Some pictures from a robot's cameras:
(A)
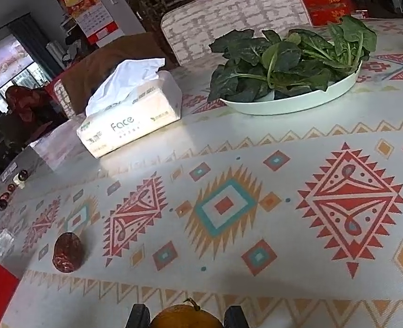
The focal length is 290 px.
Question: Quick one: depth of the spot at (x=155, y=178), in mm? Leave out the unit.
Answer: 283

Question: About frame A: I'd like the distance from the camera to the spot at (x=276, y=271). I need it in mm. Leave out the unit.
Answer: 147

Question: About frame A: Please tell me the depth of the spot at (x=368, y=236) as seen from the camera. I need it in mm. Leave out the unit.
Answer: 138

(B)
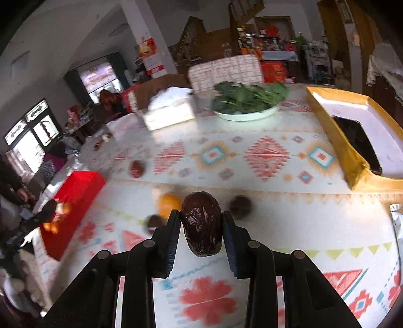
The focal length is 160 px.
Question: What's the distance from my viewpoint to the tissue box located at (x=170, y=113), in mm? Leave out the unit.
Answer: 392

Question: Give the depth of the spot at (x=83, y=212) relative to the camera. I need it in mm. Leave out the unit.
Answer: 257

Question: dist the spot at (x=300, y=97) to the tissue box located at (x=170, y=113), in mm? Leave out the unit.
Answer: 380

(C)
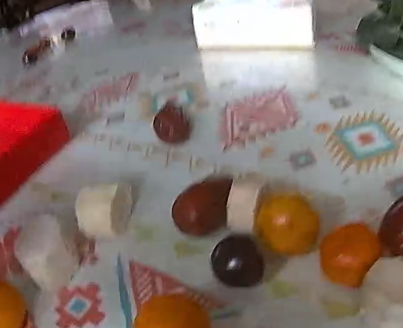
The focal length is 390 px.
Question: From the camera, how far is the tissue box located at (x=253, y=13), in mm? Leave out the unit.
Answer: 411

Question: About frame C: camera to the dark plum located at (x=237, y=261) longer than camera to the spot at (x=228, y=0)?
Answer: No

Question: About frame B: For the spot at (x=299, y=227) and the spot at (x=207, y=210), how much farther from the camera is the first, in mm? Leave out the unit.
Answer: 22

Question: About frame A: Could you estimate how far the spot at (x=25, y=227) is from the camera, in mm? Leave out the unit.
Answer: 372

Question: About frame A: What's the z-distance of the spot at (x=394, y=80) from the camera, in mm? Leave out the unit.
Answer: 247

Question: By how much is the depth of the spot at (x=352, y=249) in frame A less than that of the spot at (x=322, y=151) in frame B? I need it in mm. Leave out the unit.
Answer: 47

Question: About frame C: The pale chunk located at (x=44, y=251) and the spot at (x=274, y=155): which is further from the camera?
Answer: spot at (x=274, y=155)

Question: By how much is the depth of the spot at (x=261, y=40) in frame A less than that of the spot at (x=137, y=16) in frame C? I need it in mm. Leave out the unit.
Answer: 387

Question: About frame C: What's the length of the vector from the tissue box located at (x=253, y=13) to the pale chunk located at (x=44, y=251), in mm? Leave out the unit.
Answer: 338

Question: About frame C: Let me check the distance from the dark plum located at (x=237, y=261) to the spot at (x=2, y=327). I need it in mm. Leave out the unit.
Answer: 132

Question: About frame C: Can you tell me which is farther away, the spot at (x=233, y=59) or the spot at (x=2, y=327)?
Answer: spot at (x=233, y=59)

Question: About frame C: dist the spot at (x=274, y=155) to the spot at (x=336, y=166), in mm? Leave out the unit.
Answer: 45

